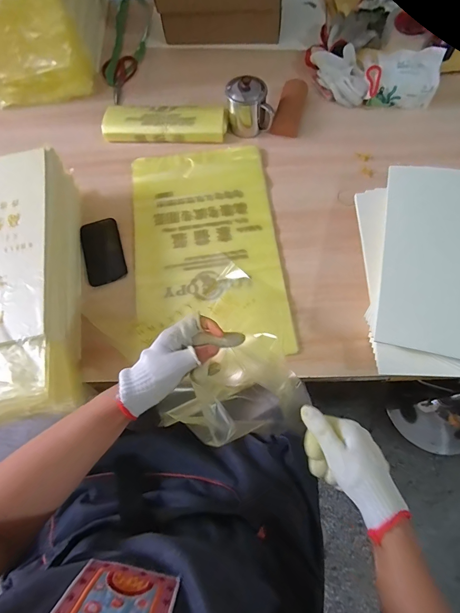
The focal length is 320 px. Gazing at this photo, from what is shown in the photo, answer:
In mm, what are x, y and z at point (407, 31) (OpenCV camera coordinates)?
(485, -753, 884)

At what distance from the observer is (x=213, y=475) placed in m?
0.56

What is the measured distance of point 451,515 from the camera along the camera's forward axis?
1400 millimetres

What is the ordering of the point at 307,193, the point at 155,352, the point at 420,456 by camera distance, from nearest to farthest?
the point at 155,352, the point at 307,193, the point at 420,456

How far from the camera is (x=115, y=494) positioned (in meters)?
0.51

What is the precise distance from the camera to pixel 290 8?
40.14 inches

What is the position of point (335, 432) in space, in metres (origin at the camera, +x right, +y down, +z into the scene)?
(0.128, 0.153, 0.390)

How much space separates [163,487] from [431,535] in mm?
1487

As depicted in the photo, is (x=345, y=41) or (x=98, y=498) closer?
(x=98, y=498)

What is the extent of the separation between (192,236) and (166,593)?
0.58m

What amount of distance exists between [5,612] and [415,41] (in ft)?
4.25

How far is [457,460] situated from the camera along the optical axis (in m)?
1.44

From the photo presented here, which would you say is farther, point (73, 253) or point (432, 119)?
point (432, 119)

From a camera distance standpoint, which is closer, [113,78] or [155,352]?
[155,352]

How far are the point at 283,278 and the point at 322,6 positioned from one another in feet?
3.30

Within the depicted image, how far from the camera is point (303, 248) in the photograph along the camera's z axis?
674 mm

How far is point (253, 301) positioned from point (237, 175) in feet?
1.14

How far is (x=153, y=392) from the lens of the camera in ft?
1.24

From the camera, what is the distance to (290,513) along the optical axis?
482 mm

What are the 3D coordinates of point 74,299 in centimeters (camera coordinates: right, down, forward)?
(-28.2, -1.2, 59.4)

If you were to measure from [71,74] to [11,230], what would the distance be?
1.710 feet

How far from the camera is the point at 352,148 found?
2.570 ft

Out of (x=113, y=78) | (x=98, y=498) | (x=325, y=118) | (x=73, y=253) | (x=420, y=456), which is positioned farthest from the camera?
(x=420, y=456)
